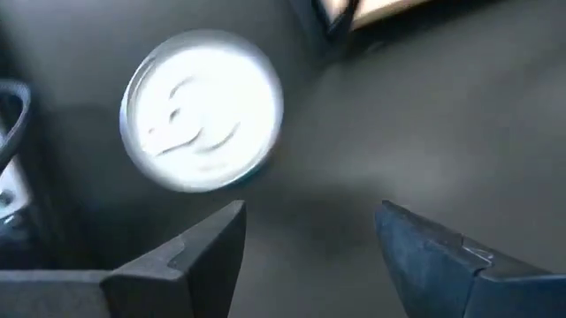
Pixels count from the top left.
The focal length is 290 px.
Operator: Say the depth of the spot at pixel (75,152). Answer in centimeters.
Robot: I'd estimate 19.4 centimeters.
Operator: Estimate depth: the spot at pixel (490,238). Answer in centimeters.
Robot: 18.7 centimeters from the camera.
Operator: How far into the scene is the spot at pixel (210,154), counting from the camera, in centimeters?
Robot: Somewhere near 18.7 centimeters.
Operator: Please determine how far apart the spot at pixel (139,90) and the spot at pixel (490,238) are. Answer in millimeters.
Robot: That's roughly 254 millimeters.
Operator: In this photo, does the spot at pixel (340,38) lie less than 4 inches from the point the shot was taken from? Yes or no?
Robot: no
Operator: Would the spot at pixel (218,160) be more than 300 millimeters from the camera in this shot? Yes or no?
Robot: no
